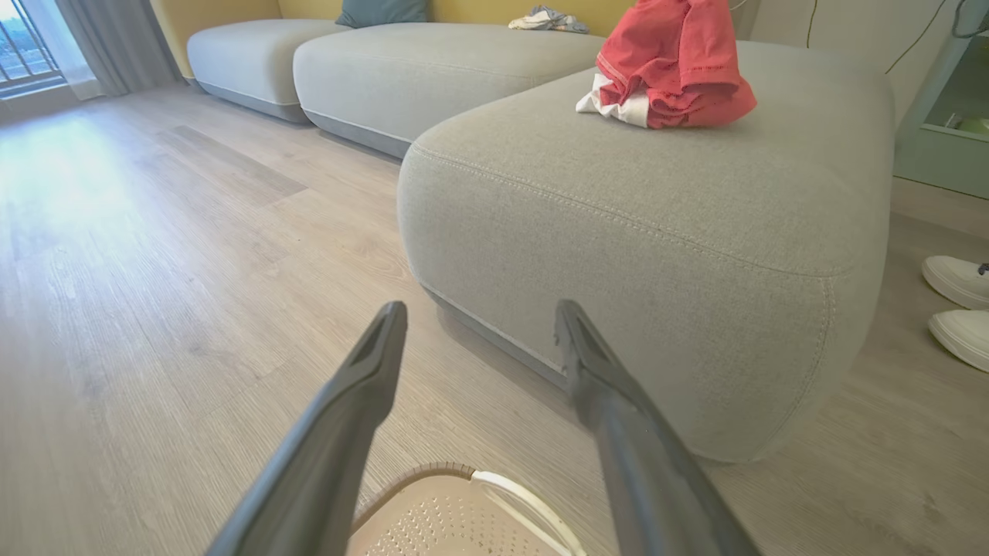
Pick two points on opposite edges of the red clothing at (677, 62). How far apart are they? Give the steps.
Actual span ≈ 14.3 cm
Endpoints: (597, 66), (737, 60)
Span in pixels = √((737 − 597)² + (66 − 60)²) = 140 px
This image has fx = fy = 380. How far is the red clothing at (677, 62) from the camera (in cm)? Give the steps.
Distance = focal length × actual span / span in pixels = 380 × 14.3 / 140 = 38.8 cm
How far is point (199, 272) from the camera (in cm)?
86.7
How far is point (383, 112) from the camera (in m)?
1.186
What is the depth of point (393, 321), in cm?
9.6
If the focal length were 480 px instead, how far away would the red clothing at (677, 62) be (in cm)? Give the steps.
Distance = focal length × actual span / span in pixels = 480 × 14.3 / 140 = 49.0 cm
